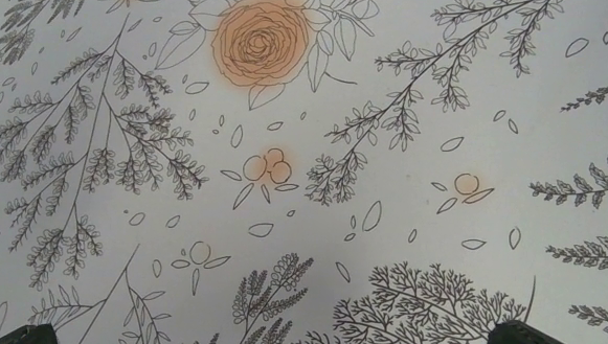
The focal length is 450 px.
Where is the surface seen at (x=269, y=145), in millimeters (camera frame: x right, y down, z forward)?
(-13, -10, 167)

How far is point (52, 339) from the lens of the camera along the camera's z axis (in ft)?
0.30

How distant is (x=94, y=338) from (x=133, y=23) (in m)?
0.13

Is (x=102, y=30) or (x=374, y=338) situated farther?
(x=102, y=30)

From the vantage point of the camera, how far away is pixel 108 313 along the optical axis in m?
0.16

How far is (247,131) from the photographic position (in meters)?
0.17

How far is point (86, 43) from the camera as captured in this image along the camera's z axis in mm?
193

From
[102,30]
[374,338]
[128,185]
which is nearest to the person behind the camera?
[374,338]

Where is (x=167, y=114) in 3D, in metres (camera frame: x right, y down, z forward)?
(-0.055, -0.023, 0.177)

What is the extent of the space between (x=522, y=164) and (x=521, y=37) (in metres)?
0.04

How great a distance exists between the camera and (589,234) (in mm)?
144

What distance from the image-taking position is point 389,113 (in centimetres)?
16.3

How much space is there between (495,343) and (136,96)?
154 mm

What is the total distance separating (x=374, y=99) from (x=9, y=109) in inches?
6.23

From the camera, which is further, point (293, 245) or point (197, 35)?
point (197, 35)

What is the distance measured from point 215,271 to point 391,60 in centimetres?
9.9

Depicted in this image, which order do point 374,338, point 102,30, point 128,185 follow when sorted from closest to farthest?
point 374,338, point 128,185, point 102,30

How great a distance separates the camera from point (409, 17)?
0.17 m

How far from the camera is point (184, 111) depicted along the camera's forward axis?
0.18m

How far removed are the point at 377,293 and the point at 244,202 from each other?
2.18 inches

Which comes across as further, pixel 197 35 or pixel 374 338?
pixel 197 35

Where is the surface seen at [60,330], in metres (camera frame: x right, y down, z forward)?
(-0.093, 0.060, 0.162)

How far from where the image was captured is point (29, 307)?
166mm
